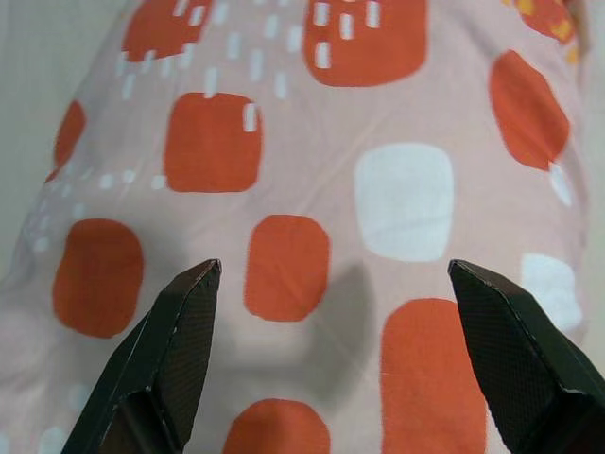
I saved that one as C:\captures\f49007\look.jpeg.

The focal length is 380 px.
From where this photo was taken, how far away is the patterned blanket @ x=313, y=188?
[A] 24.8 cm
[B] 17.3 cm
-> B
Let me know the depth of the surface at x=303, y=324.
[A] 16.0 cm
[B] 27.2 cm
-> A
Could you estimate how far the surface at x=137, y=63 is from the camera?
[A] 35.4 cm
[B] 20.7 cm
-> B
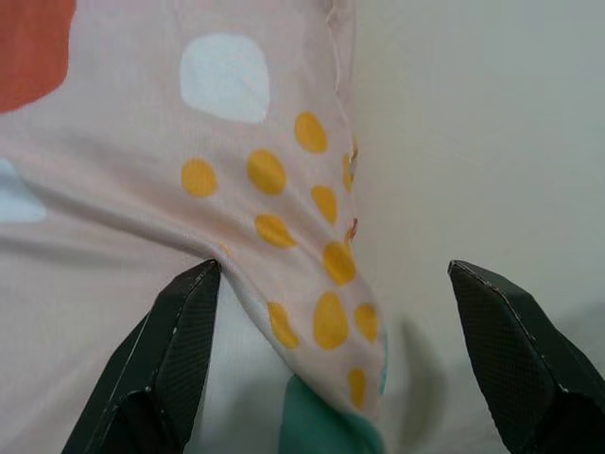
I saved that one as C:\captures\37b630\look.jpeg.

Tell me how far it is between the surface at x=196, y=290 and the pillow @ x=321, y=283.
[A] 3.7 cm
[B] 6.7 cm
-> A
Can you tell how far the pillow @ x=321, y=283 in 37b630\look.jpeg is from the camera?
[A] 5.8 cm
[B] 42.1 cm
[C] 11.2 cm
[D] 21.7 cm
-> C
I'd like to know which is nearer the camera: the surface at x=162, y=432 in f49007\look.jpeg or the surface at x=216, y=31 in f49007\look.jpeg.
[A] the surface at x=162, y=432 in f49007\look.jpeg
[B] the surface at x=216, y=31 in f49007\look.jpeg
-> A
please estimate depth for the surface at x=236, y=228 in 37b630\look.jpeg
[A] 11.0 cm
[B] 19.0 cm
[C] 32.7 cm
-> A
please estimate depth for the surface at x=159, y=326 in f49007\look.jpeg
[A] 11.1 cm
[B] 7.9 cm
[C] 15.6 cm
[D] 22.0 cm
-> B
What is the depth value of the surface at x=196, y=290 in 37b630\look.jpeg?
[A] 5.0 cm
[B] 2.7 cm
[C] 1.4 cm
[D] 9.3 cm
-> D
